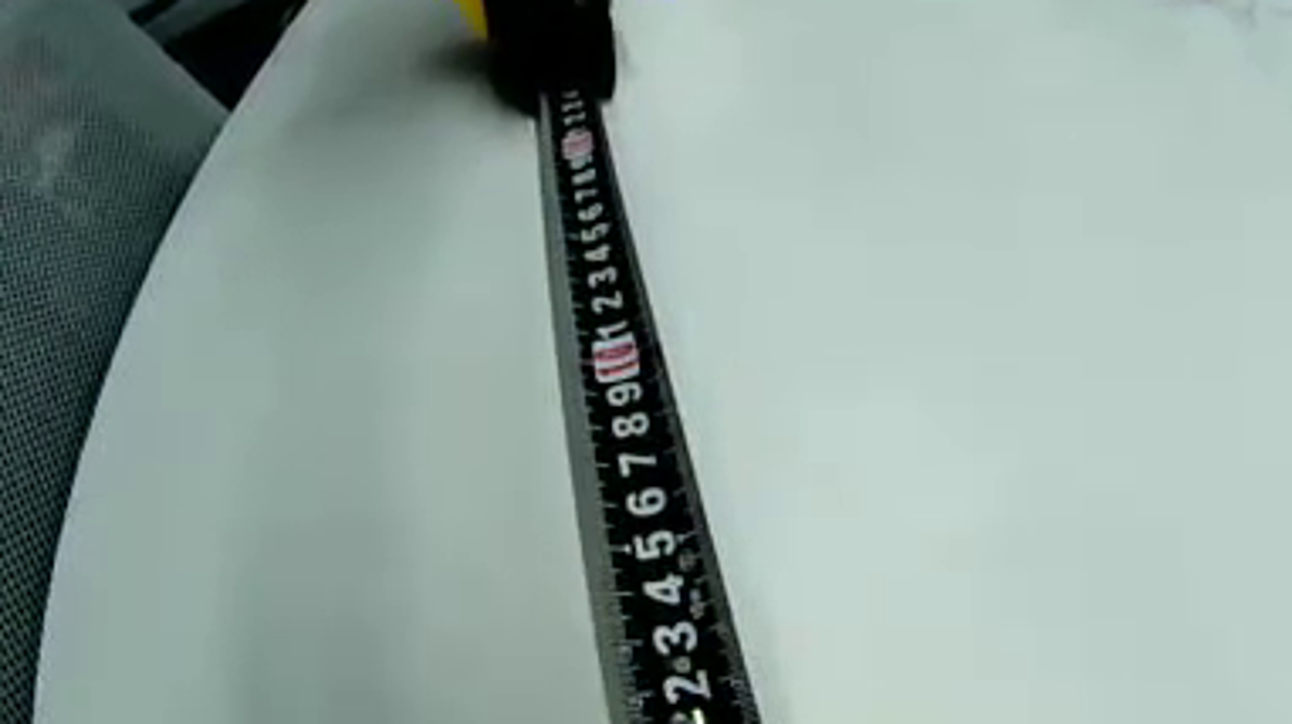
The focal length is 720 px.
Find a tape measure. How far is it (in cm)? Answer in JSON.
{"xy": [678, 678], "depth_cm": 12.6}
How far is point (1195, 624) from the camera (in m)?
0.136
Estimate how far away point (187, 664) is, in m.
0.140
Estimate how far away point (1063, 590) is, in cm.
14.5
